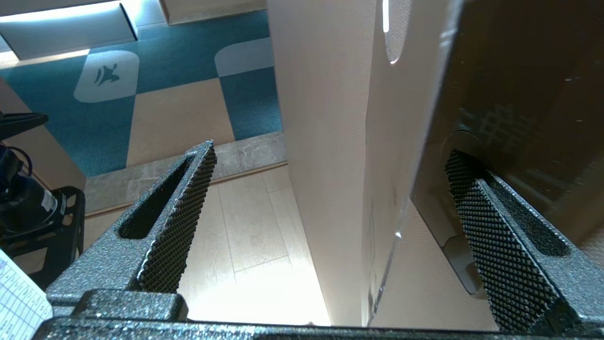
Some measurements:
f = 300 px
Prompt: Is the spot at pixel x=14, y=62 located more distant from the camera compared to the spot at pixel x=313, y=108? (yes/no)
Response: Yes.

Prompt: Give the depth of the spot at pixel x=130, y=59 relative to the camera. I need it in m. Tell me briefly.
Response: 2.20 meters or so.

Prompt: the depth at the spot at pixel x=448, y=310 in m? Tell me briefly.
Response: Somewhere near 0.19 meters.

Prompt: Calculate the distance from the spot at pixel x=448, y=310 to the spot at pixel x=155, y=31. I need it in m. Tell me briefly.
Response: I'd say 2.93 meters.

